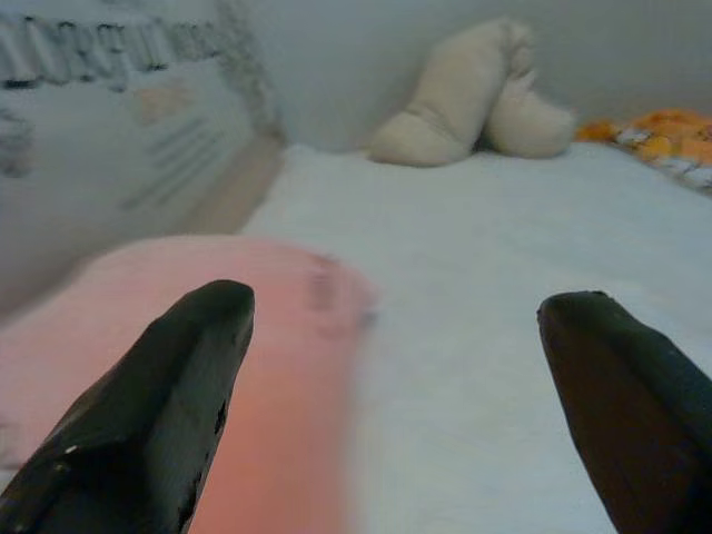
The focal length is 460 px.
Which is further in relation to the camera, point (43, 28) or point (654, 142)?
point (654, 142)

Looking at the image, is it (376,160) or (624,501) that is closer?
(624,501)

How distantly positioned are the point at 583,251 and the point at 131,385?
641 mm

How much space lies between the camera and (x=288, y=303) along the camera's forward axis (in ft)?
0.97

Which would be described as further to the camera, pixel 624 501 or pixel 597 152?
pixel 597 152

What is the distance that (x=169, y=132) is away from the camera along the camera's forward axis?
0.59 metres

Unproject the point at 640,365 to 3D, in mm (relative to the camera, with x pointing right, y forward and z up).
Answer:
(43, 69, -15)

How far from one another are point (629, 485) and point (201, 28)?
88.1 cm

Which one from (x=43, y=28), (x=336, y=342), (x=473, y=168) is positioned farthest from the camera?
(x=473, y=168)

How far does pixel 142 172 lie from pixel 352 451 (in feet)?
1.28

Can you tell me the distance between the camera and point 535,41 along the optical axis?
41.81 inches

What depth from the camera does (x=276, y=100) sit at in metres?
1.11

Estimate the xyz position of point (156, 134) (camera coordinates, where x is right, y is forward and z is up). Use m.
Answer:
(-0.252, 0.552, 0.167)

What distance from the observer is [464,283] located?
54.4 cm

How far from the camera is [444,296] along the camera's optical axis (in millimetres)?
518

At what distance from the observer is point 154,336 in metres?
0.07

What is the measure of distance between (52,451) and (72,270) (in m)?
0.39

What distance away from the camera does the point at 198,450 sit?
7.3 centimetres

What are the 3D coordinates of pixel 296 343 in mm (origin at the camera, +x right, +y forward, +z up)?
(-38, 268, -43)

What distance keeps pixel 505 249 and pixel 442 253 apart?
0.09m

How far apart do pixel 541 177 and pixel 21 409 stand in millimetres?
876

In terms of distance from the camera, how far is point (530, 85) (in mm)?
1010

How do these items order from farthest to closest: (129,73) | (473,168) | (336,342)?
(473,168) > (129,73) > (336,342)
